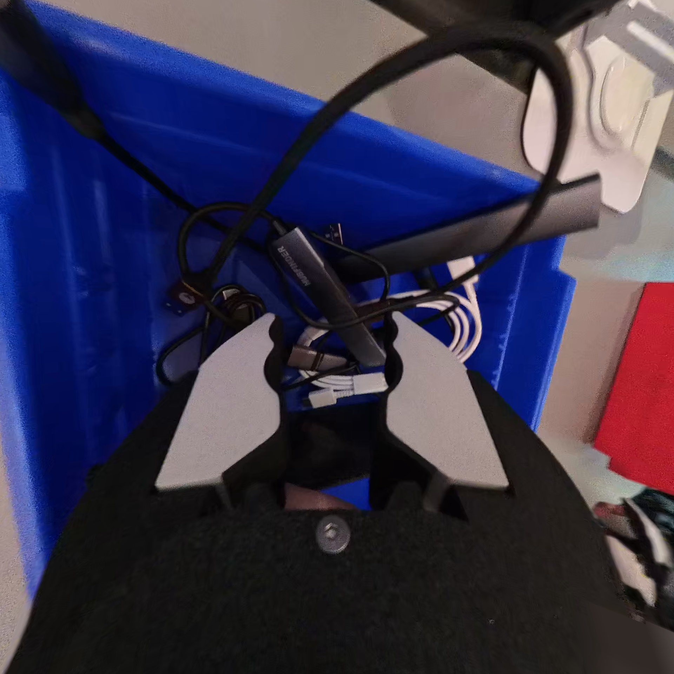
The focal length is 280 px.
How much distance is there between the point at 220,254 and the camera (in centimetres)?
10.9

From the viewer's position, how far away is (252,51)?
0.148 m

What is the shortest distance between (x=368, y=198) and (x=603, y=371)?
489mm

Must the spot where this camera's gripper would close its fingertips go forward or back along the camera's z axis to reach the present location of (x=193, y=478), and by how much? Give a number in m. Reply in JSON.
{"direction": "back", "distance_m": 0.082}

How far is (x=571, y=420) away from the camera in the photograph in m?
0.410

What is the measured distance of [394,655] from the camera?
3.7cm

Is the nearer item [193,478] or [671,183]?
[193,478]

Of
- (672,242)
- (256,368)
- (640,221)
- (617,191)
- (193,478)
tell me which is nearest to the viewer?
(193,478)

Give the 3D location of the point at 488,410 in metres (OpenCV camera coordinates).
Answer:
(0.041, 0.020, 0.077)

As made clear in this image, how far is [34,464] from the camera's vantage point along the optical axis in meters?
0.067

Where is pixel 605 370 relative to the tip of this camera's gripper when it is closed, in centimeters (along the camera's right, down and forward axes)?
(39.6, 5.9, 27.3)

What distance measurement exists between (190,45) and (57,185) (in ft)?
0.397

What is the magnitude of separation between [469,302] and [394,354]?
3.56 inches

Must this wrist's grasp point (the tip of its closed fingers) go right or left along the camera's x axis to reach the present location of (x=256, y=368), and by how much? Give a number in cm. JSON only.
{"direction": "left", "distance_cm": 2.5}

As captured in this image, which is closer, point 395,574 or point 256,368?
point 395,574

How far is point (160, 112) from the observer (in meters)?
0.074

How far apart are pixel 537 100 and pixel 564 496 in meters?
0.309

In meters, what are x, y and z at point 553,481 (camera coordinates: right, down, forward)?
(0.047, 0.031, 0.061)

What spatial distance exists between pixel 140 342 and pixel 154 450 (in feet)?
0.300

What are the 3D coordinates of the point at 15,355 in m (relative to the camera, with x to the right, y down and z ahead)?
(-0.069, 0.004, 0.061)

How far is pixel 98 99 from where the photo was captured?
0.070 meters

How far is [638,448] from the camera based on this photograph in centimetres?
40.5

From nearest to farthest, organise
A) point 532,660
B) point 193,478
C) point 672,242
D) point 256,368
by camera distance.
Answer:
point 532,660 → point 193,478 → point 256,368 → point 672,242

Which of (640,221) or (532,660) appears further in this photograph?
(640,221)

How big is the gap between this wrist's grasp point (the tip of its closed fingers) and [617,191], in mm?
384

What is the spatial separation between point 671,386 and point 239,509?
559mm

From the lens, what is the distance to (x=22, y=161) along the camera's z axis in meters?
0.062
